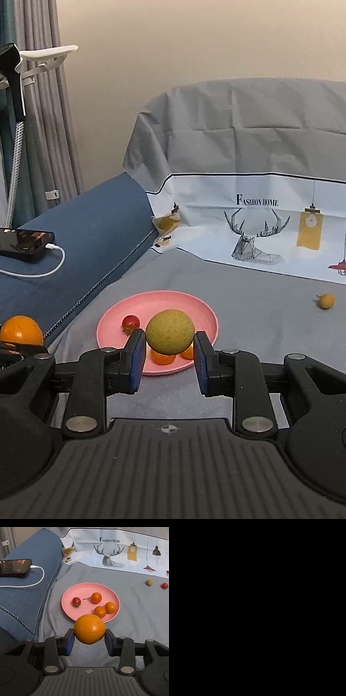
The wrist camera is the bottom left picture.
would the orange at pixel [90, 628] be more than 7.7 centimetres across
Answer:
No
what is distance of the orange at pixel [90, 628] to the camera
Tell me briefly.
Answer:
Somewhere near 13.7 centimetres.
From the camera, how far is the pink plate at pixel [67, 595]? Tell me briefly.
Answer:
Estimated at 46.0 centimetres.
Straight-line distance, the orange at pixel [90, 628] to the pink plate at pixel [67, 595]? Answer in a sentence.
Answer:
I'd say 33.7 centimetres.
